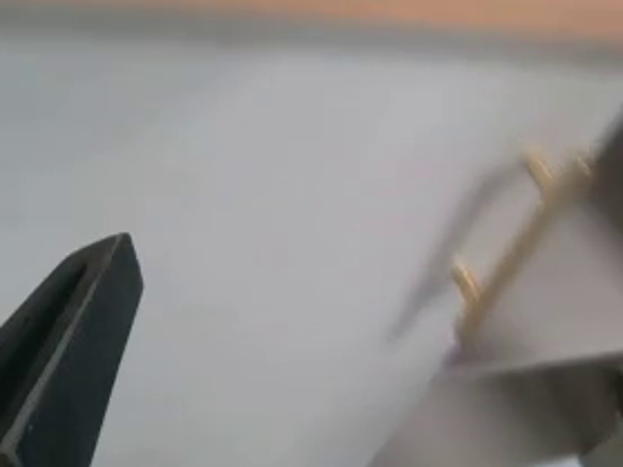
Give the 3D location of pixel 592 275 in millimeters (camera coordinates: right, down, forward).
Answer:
(285, 43, 721)

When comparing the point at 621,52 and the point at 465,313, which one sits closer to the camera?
the point at 621,52

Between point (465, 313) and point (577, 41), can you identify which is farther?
point (465, 313)

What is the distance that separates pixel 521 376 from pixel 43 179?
807 mm

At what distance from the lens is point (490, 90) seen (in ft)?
0.966

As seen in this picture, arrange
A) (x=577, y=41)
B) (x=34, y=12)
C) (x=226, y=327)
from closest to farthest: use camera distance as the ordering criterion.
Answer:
(x=34, y=12) < (x=577, y=41) < (x=226, y=327)

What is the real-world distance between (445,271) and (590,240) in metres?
0.418

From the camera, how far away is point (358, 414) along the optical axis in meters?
0.541

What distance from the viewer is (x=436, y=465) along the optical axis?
0.834 metres

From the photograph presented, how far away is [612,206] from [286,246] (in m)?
0.587

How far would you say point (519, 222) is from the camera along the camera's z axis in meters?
0.385

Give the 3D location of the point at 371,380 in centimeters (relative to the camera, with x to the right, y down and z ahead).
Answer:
(4.2, 10.2, 49.7)

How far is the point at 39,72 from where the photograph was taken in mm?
226

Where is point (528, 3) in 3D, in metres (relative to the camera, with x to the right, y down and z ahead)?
(0.077, -0.082, 0.260)

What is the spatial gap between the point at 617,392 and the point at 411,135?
67.6 cm

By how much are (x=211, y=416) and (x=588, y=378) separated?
60.7 cm

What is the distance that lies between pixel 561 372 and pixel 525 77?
72.3cm

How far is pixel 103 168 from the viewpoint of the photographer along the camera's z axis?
0.866ft

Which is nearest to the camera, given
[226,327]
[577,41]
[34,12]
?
[34,12]

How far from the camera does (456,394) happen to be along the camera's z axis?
90.6 cm

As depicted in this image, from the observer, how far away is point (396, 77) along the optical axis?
10.70 inches

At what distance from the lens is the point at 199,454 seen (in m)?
0.500
